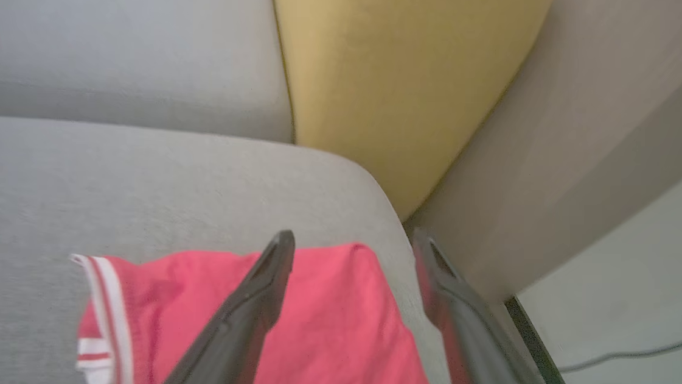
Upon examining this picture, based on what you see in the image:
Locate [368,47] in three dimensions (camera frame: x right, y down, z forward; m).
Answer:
(0.037, -0.188, 0.405)

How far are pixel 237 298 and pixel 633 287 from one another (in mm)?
745

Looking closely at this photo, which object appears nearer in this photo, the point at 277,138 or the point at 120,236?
the point at 120,236

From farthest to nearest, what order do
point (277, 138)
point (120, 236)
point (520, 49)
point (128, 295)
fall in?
point (277, 138), point (520, 49), point (120, 236), point (128, 295)

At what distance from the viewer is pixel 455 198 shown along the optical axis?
610 millimetres

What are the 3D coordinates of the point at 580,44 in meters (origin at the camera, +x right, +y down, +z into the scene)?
(0.326, -0.201, 0.402)

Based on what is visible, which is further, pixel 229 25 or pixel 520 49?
pixel 229 25

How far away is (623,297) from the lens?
0.533 metres

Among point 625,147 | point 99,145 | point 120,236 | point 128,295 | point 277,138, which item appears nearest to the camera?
point 128,295

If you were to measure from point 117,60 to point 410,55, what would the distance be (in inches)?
16.81

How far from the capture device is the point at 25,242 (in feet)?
0.691

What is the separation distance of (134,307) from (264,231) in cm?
13.0

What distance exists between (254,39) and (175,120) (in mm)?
309

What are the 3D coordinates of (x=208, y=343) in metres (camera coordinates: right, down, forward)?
(-0.029, 0.033, 0.063)

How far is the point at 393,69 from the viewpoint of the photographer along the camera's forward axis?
1.385 ft

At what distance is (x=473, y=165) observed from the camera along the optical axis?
571 mm

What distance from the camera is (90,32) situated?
0.477m

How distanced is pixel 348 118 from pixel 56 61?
16.41 inches

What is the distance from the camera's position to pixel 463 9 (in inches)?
15.06

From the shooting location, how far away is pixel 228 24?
659 millimetres

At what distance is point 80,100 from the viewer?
1.338ft

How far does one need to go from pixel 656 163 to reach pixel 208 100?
668mm
